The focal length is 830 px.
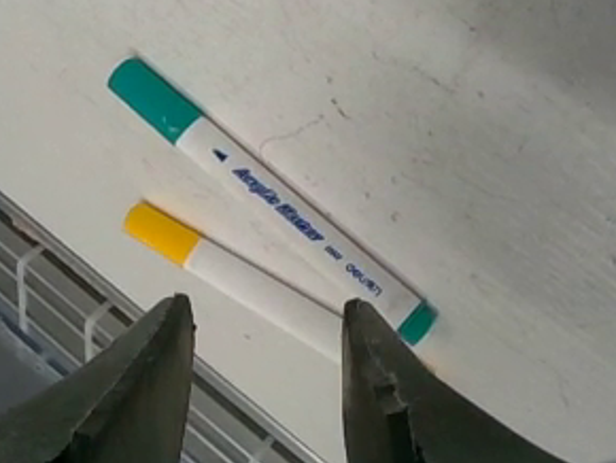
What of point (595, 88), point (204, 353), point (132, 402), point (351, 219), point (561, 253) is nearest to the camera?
point (132, 402)

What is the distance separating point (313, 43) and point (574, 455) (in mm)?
137

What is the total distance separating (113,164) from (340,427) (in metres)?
0.13

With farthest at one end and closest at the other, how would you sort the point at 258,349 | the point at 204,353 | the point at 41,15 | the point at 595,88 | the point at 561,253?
the point at 204,353
the point at 258,349
the point at 41,15
the point at 561,253
the point at 595,88

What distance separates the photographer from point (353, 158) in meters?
0.23

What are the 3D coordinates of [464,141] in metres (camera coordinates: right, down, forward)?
(0.038, -0.022, 0.201)

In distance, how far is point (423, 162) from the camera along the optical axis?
212 mm

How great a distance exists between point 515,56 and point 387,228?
0.225ft

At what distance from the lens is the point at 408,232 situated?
229 millimetres

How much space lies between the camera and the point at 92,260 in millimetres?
353

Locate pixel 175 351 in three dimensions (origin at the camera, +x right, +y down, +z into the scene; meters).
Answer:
(-0.021, 0.019, 0.133)

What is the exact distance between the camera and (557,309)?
21.2cm

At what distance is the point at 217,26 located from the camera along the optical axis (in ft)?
0.76

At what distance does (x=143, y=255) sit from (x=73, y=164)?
0.04 m

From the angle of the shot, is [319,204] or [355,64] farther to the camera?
[319,204]

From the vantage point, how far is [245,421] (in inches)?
14.27

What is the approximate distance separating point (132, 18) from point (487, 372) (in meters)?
0.15

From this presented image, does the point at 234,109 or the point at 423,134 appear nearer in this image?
the point at 423,134

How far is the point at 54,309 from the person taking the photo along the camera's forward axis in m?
0.42

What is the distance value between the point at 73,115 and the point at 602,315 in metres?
0.20

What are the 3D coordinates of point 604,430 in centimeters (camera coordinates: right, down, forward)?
(8.0, 5.3, 22.5)

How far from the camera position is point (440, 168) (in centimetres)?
21.0

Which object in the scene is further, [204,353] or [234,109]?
[204,353]
